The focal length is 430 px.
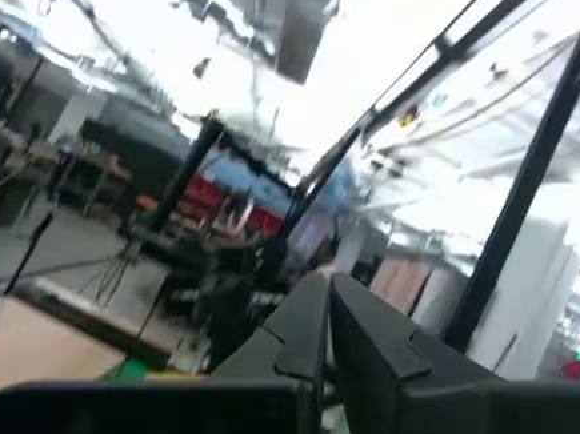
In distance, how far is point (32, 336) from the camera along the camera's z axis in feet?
1.762

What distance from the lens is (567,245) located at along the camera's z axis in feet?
13.370

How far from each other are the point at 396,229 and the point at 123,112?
330.7cm

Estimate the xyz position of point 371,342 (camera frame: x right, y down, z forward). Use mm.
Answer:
(13, 20, 70)

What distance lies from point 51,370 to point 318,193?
755 mm

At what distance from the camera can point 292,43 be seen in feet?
12.438

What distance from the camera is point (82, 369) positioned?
0.515 m

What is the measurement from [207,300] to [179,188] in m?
0.745

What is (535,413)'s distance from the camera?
3.5cm

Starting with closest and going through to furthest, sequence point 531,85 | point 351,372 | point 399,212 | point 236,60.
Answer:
1. point 351,372
2. point 531,85
3. point 236,60
4. point 399,212

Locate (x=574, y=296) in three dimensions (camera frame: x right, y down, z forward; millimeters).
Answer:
(2689, 753, 4064)

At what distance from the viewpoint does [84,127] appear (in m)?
4.713

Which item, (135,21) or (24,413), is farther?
(135,21)

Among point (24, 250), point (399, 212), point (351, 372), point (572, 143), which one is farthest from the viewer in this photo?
point (399, 212)

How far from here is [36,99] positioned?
4354mm

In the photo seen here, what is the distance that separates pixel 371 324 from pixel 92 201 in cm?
525.6

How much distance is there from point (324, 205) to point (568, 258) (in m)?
3.838

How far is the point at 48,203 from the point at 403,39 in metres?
4.199

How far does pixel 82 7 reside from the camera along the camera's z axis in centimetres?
430.1

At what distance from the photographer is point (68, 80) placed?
451.5 cm

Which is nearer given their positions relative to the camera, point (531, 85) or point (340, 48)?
point (531, 85)

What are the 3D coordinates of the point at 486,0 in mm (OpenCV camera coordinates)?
(936, -1035, 2045)

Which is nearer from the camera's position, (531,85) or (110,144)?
(531,85)
